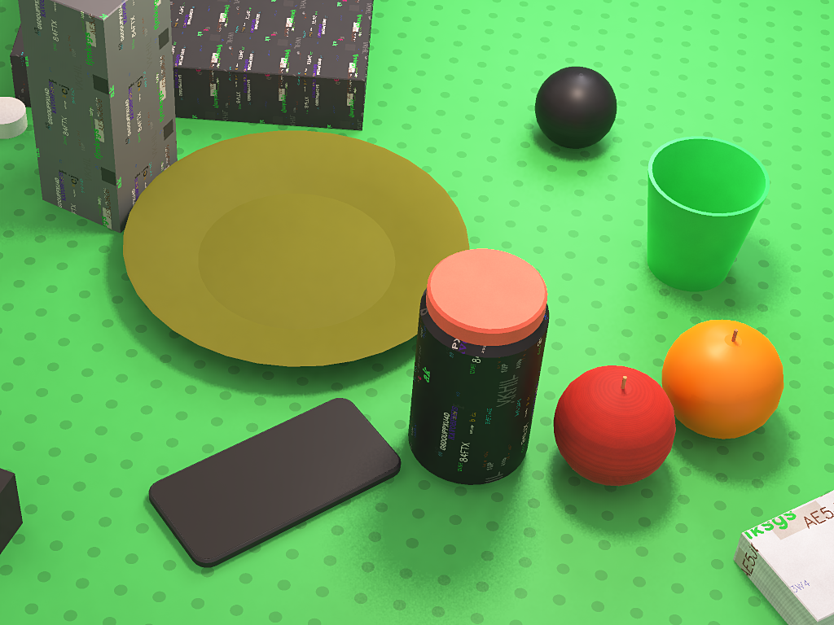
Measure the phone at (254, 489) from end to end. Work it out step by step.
True size ≈ 15.9 cm
Opposite edges: (171, 531), (376, 428)
Apparent size = √((376 − 171)² + (531 − 428)²) = 229 px
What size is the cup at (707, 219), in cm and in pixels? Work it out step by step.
True size ≈ 11.5 cm
Opposite edges: (707, 290), (709, 137)
Apparent size = √((709 − 707)² + (290 − 137)²) = 153 px
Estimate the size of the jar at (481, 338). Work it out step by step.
True size ≈ 16.3 cm
Opposite edges: (468, 484), (490, 249)
Apparent size = √((490 − 468)² + (484 − 249)²) = 236 px
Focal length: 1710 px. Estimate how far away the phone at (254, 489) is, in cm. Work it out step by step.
Depth = focal length × true size / apparent size = 1710 × 15.9 / 229 = 118.7 cm
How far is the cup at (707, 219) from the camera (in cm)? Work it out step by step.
Depth = focal length × true size / apparent size = 1710 × 11.5 / 153 = 128.5 cm
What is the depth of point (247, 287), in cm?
126.4
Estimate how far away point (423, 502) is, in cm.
113.8
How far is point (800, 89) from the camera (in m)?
1.484
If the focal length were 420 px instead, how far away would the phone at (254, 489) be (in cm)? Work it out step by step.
Depth = focal length × true size / apparent size = 420 × 15.9 / 229 = 29.2 cm
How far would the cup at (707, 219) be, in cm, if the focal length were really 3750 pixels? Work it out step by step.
Depth = focal length × true size / apparent size = 3750 × 11.5 / 153 = 281.9 cm
